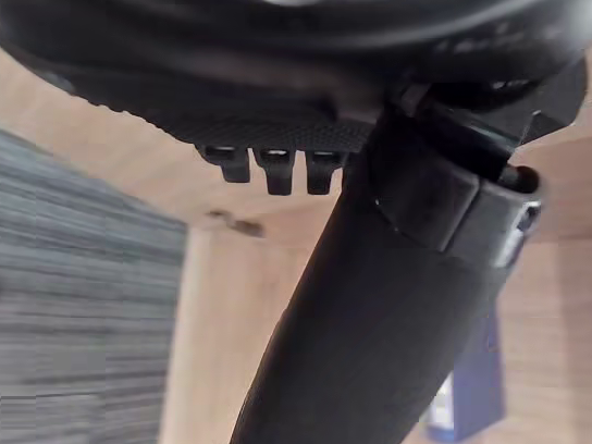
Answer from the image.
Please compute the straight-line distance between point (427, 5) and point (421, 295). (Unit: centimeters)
Between point (427, 5) and point (421, 295), the distance is 3.9 cm.
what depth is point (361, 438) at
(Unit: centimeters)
In camera coordinates, point (361, 438) has a depth of 5.9 cm.
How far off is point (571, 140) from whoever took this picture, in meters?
Relative to the camera, point (571, 140) sits at a depth of 0.256 m.
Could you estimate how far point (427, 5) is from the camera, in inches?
The z-distance from the camera to point (427, 5) is 1.5 in.
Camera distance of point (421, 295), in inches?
Along the camera's viewing axis, point (421, 295) is 2.0 in out.
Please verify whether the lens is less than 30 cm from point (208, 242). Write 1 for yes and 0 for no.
0
